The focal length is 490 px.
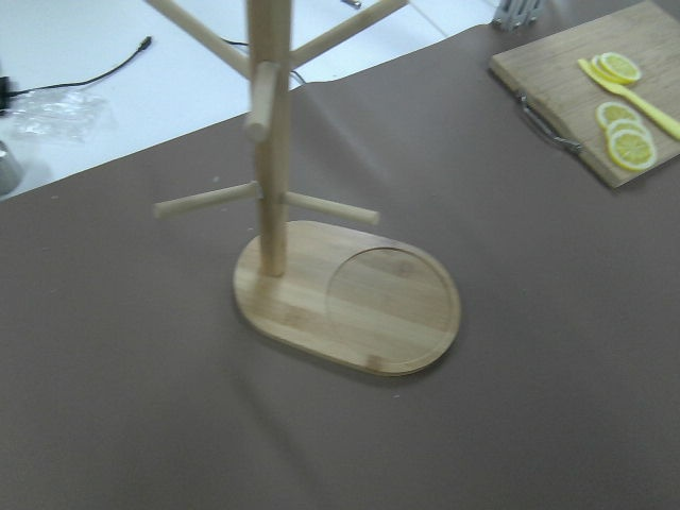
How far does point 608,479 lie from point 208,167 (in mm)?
485

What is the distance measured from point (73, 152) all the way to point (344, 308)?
456 mm

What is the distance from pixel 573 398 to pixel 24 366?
0.479 m

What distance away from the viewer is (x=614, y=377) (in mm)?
460

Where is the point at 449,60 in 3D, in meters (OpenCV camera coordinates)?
(0.150, -0.271, 0.676)

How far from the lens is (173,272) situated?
474 millimetres

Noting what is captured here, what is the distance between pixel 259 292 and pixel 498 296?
23.6 cm

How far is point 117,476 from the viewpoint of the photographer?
1.244ft

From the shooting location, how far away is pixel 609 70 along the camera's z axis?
65.1 cm

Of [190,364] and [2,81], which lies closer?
[190,364]

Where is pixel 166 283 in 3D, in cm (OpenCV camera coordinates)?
(-16.5, 2.4, 46.8)

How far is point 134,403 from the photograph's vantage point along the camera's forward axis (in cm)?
40.8

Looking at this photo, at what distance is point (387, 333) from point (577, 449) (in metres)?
0.189

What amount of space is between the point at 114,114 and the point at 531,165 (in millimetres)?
573

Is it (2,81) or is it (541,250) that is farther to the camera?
(2,81)

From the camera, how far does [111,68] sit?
0.756m

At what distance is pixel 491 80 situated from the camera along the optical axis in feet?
2.171

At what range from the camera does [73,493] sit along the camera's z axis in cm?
37.0

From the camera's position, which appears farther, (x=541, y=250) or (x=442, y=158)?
(x=442, y=158)

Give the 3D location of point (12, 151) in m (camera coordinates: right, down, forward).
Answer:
(-0.436, -0.142, 0.654)

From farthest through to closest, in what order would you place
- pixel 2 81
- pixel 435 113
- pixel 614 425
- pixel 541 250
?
pixel 2 81, pixel 435 113, pixel 541 250, pixel 614 425

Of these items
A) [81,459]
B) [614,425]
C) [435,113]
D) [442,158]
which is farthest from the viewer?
[435,113]

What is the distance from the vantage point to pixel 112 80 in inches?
29.29
